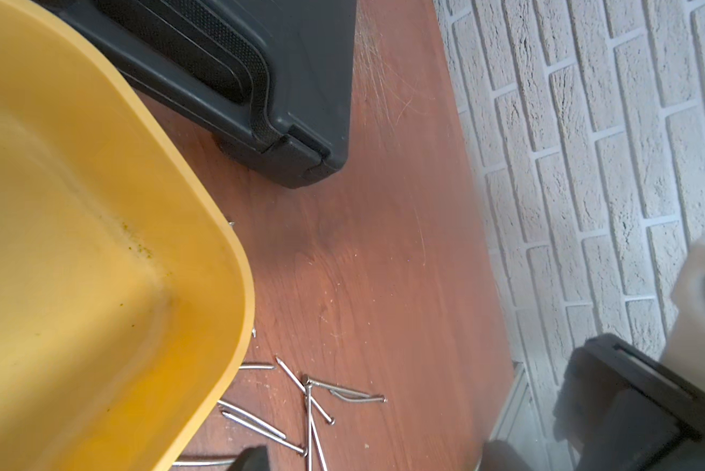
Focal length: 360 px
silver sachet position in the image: Not in this picture
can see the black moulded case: Yes
